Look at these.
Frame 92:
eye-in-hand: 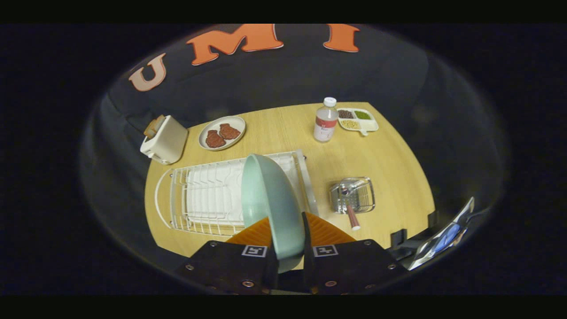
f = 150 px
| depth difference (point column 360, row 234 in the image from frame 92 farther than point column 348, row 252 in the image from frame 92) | 0.25 metres |
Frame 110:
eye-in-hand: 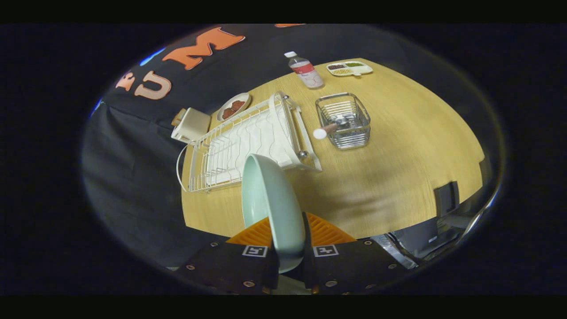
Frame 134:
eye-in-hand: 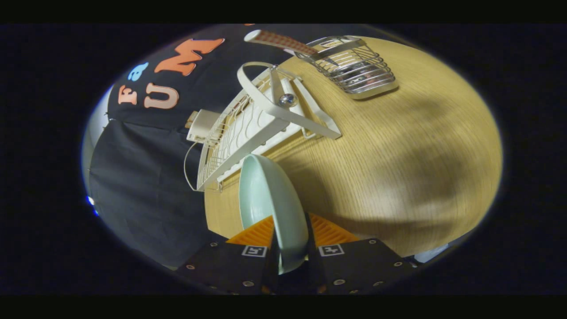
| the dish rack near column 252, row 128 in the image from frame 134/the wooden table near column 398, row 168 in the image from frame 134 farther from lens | The dish rack |
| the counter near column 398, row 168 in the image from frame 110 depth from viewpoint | 0.21 metres |
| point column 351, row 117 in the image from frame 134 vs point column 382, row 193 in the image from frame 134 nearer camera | Point column 382, row 193 in the image from frame 134 |
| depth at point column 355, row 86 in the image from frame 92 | 0.51 metres |
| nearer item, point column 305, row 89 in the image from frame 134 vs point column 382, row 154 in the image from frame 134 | Point column 382, row 154 in the image from frame 134 |
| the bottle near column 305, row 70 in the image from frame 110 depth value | 0.31 metres |
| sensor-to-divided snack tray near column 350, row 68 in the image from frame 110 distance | 0.32 metres |
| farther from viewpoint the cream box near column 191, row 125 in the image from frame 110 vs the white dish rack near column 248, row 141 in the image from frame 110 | The cream box |
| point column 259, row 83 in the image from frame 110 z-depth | 0.59 metres |
